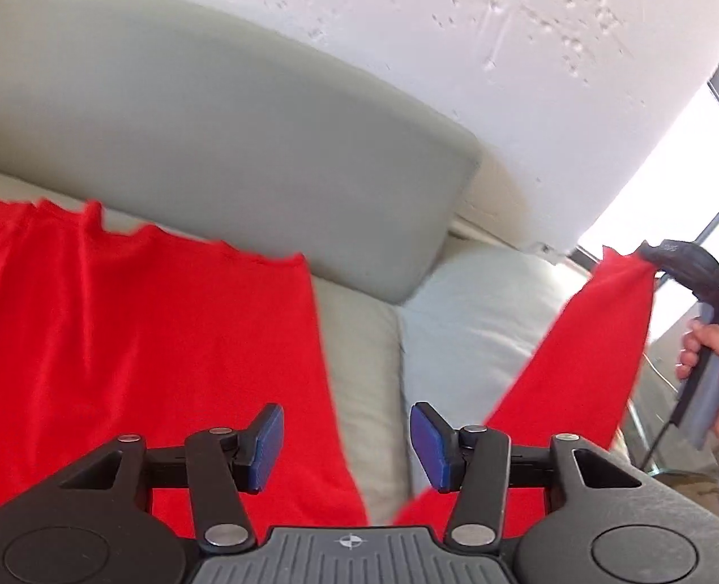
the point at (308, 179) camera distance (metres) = 0.510
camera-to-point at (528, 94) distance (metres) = 0.590
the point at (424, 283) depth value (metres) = 0.594
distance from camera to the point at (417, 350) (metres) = 0.514
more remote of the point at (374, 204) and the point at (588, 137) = point at (588, 137)
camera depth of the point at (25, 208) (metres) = 0.347
